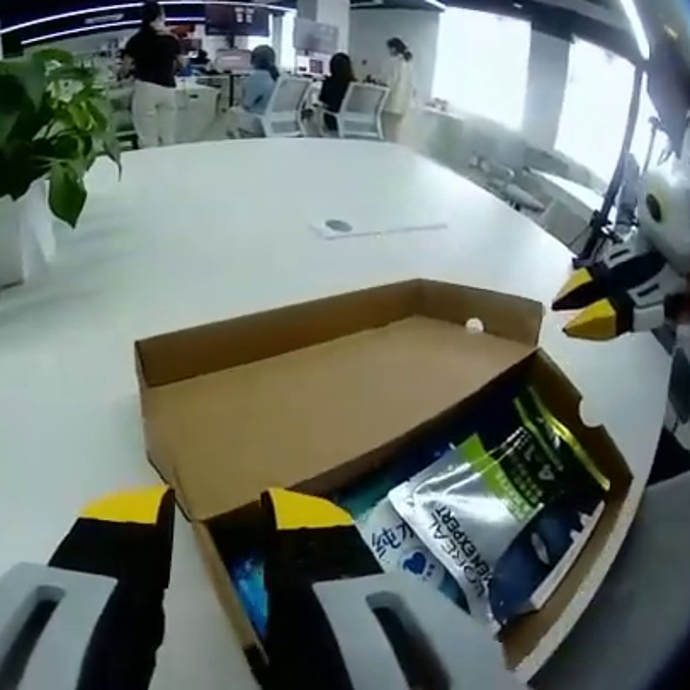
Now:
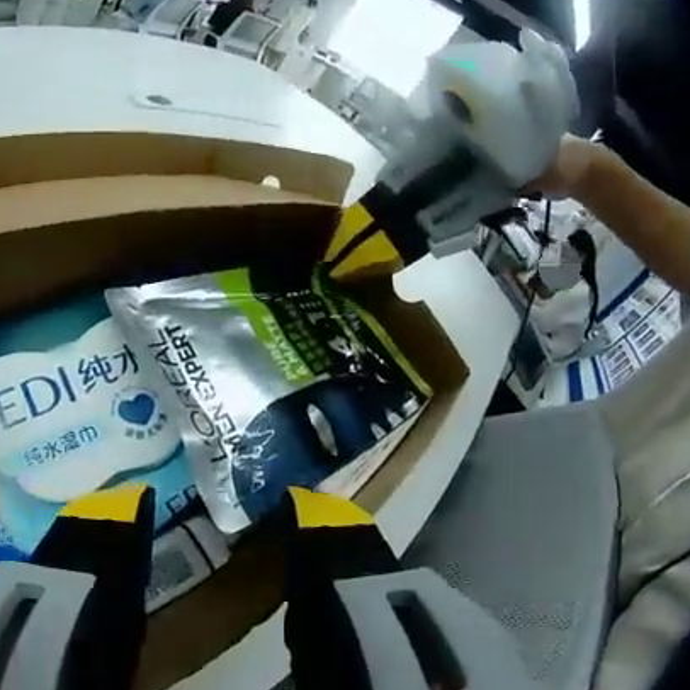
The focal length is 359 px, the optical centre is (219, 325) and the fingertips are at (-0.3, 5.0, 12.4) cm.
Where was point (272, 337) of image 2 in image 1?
[504, 489]
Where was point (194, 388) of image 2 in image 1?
[461, 549]
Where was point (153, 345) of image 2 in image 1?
[430, 526]
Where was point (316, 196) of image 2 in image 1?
[519, 340]
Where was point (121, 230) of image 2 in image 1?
[399, 440]
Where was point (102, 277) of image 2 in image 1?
[377, 468]
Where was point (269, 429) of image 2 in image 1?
[509, 563]
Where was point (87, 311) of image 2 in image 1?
[369, 497]
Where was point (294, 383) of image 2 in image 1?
[522, 521]
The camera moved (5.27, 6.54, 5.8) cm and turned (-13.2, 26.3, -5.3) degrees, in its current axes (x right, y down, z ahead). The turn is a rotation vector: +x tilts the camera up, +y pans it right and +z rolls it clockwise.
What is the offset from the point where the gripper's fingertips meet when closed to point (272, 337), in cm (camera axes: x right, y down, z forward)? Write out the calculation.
Same point in image 1: (504, 489)
Lens distortion: too large to triangulate
Depth: about 17.7 cm
Right of the camera = (x - centre x) * depth / focal length = (272 - 219) * 17.7 / 359 = 2.6 cm
Down from the camera = (y - centre y) * depth / focal length = (337 - 325) * 17.7 / 359 = 0.6 cm
Offset = (right, down, depth) - fingertips = (2.6, 0.6, 17.7) - (-0.3, 5.0, 12.4) = (2.9, -4.4, 5.3) cm
Would the fingertips close on that exact spot? no
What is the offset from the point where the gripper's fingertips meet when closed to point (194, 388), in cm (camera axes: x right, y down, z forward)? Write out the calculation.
Same point in image 1: (461, 549)
Lens distortion: too large to triangulate
Depth: about 14.8 cm
Right of the camera = (x - centre x) * depth / focal length = (194 - 219) * 14.8 / 359 = -1.0 cm
Down from the camera = (y - centre y) * depth / focal length = (388 - 325) * 14.8 / 359 = 2.6 cm
Offset = (right, down, depth) - fingertips = (-1.0, 2.6, 14.8) - (-0.3, 5.0, 12.4) = (-0.7, -2.4, 2.4) cm
Would the fingertips close on that exact spot? no
